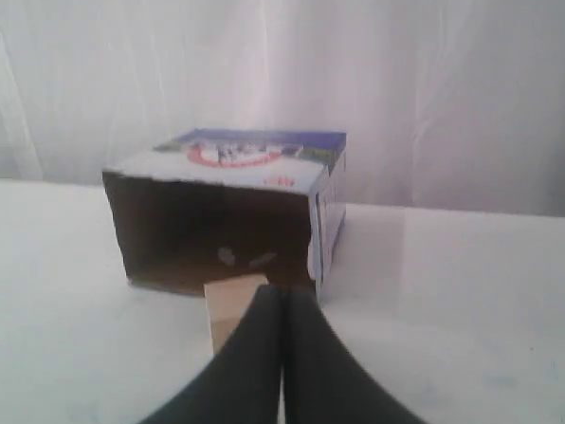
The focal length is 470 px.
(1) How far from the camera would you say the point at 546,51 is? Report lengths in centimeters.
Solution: 65.8 cm
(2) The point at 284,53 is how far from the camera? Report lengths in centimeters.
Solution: 74.7 cm
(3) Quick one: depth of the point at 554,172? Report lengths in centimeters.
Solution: 72.8 cm
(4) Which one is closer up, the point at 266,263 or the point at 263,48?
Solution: The point at 266,263
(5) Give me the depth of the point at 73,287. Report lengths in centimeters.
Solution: 56.3 cm
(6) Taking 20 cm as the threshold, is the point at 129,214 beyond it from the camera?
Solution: Yes
